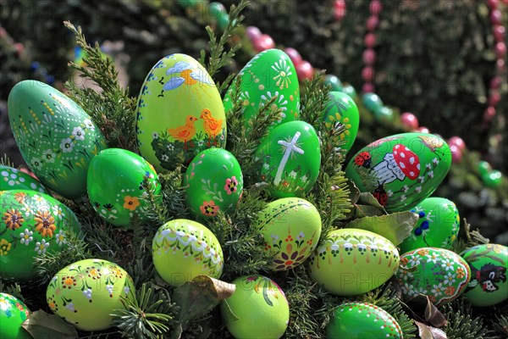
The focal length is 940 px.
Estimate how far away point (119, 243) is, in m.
0.64
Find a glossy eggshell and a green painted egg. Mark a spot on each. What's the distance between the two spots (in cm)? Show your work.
Glossy eggshell: pixel (53, 136), depth ≈ 62.7 cm
Green painted egg: pixel (179, 113), depth ≈ 63.9 cm
Offset across the image ≈ 8.4 cm
Depth offset = 63.9 − 62.7 = 1.2 cm
Straight-line distance = √(offset across the image² + depth offset²) = √(8.4² + 1.2²) = 8.5 cm
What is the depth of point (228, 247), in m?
0.62
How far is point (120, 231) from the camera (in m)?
0.64
